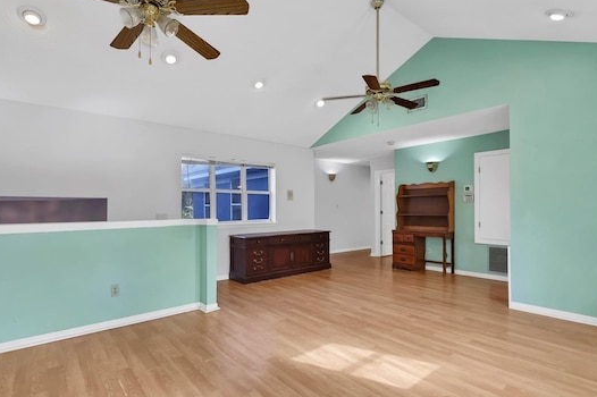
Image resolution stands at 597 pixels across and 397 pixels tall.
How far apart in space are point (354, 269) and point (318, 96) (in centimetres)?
342

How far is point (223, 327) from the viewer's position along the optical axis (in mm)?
3313

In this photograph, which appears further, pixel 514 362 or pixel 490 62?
pixel 490 62

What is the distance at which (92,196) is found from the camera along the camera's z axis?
4.26 meters

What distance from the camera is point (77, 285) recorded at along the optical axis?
10.2 ft

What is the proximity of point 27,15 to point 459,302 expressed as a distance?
5706 millimetres

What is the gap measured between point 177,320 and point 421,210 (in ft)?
17.3

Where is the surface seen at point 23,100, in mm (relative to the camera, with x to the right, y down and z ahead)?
(-3359, -1193, 3772)

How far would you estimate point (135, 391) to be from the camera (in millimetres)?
2097

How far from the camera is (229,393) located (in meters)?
2.11

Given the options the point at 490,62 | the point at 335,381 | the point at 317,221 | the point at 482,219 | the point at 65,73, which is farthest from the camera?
the point at 317,221

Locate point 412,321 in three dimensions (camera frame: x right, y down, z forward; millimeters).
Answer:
(1249, 1361, 3508)

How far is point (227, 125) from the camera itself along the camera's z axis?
5.50 m

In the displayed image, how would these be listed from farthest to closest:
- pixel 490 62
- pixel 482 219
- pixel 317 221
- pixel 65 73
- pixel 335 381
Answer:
pixel 317 221, pixel 482 219, pixel 490 62, pixel 65 73, pixel 335 381

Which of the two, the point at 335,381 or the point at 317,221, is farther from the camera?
the point at 317,221

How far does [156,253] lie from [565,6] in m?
4.61

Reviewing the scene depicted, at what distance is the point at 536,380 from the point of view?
7.64ft

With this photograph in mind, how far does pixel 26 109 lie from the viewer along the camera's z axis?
3818 millimetres

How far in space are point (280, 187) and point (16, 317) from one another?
15.1ft

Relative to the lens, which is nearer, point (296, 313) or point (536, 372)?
point (536, 372)

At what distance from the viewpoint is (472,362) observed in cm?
259

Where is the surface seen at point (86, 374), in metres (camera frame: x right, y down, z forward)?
(-1.63, 1.36, 2.31)

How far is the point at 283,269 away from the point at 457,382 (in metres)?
3.79
